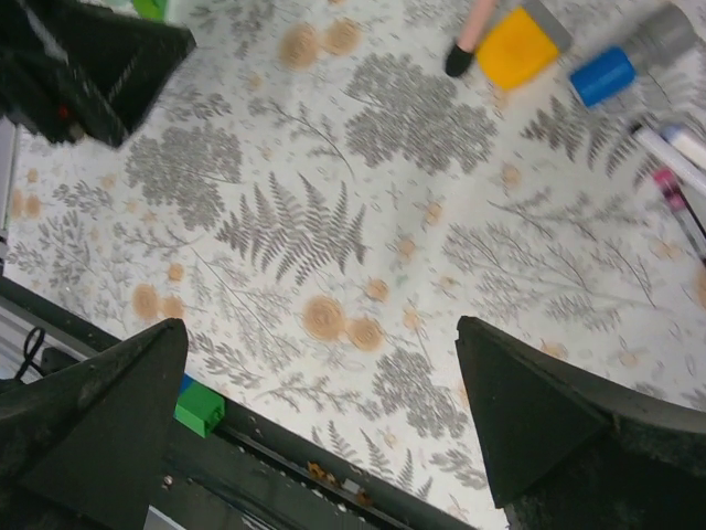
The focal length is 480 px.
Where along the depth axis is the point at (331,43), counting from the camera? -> 40.5 centimeters
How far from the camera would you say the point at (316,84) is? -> 41.3 centimeters
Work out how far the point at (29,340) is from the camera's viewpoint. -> 57.3 centimeters
